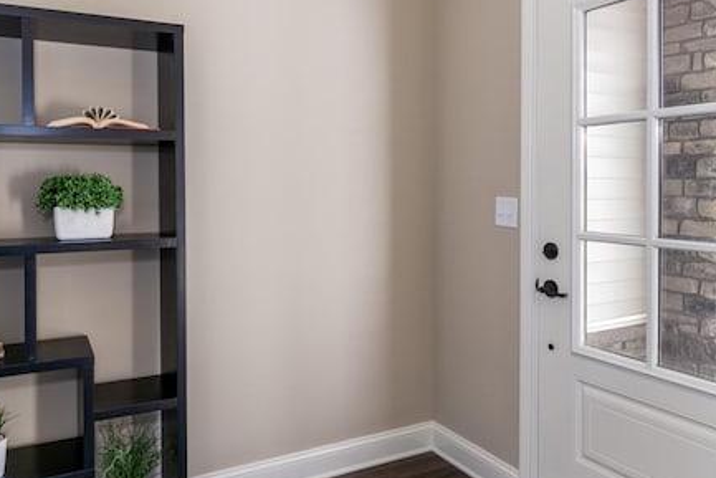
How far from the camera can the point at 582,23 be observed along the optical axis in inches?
82.2

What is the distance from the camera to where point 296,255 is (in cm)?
257

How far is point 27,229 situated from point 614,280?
2030 millimetres

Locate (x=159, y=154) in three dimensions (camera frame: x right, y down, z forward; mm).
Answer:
(-740, -316, 2188)

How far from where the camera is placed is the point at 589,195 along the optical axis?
2121 millimetres

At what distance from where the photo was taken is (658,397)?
1.93m

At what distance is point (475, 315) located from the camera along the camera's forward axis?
8.80ft

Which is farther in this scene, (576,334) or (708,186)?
(576,334)

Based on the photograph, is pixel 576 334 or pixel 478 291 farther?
pixel 478 291

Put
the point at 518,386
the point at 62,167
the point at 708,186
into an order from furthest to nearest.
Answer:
the point at 518,386 → the point at 62,167 → the point at 708,186

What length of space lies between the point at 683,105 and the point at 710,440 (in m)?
0.99

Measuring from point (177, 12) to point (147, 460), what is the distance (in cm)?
164

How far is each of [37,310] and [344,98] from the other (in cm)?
147

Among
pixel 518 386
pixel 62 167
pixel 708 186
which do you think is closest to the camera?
pixel 708 186

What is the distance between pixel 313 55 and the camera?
8.30ft

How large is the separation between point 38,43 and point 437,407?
232 centimetres

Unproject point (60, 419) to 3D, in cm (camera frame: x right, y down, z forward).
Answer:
(-105, 63, 214)

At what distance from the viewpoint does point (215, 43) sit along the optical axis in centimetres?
231

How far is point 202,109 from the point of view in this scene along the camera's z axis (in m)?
2.31

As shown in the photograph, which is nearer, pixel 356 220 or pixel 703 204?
pixel 703 204

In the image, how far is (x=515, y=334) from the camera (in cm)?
246

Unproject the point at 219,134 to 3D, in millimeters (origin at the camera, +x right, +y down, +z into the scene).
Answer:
(-558, -420, 2351)

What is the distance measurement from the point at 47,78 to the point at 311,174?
108 cm
